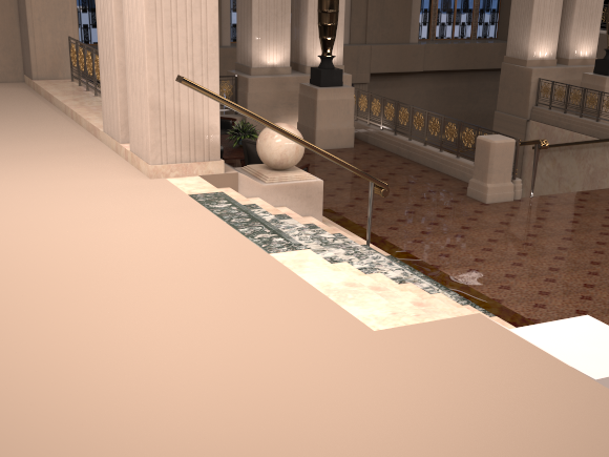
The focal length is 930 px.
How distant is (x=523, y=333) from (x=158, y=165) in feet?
14.0

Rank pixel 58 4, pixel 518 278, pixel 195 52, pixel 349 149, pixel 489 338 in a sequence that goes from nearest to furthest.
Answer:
pixel 489 338 → pixel 195 52 → pixel 518 278 → pixel 58 4 → pixel 349 149

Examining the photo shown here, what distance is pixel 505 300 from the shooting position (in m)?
8.73

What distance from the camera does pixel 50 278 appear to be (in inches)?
243

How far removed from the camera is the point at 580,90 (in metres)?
18.0

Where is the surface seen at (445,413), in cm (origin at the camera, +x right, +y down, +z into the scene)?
(69, 91, 447)

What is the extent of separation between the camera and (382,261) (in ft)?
27.4

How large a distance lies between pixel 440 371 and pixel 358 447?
961 mm

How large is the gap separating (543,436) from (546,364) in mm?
850

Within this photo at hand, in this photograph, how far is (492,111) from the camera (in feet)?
88.7

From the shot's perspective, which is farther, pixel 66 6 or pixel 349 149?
pixel 349 149

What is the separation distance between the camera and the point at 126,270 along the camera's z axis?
637 cm

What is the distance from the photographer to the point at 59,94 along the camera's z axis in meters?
12.7

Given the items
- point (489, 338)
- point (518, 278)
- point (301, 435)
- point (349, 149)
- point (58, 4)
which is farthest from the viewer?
point (349, 149)

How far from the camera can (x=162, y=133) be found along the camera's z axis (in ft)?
29.0

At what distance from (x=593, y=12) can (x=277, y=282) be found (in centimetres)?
1462

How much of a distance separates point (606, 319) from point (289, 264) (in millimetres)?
3391

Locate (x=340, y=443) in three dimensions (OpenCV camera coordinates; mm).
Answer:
(165, 983, 4155)

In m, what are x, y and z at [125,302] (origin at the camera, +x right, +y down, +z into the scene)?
(-1.12, 0.46, 5.81)

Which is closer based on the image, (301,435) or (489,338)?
(301,435)

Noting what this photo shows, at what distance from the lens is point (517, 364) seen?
504 centimetres

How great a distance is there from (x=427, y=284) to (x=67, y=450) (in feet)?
15.5

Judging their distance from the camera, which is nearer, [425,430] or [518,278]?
[425,430]
